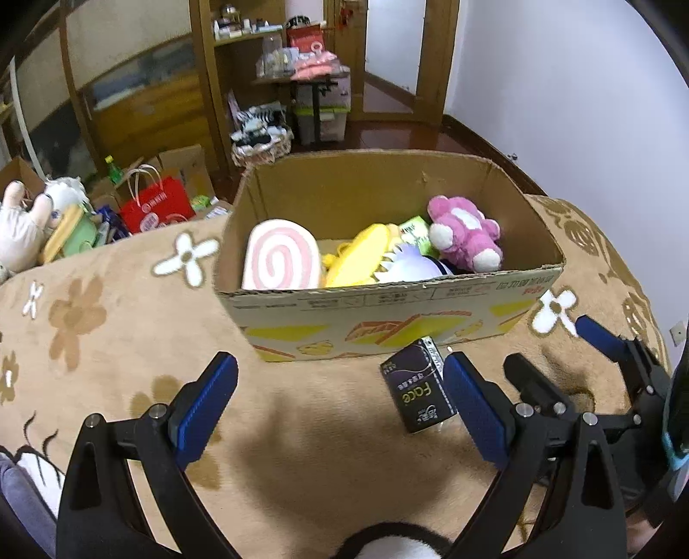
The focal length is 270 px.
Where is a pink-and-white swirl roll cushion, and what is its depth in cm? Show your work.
Position in the image: (280, 258)
Opposite edges: (246, 254), (320, 254)
Size in the image = 320 − 246 = 74 px
Real size ≈ 5.2 cm
Distance from the camera = focal length × real size ÷ size in the image = 270 × 5.2 ÷ 74 = 19.0 cm
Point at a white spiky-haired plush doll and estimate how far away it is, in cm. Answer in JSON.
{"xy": [414, 267], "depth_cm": 19.5}
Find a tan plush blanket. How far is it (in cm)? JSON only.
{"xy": [129, 344], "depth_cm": 21.7}
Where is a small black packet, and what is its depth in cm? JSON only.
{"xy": [418, 391], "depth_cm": 17.2}
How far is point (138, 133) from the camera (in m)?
0.86
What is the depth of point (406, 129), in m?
1.62
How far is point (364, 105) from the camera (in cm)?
158.4
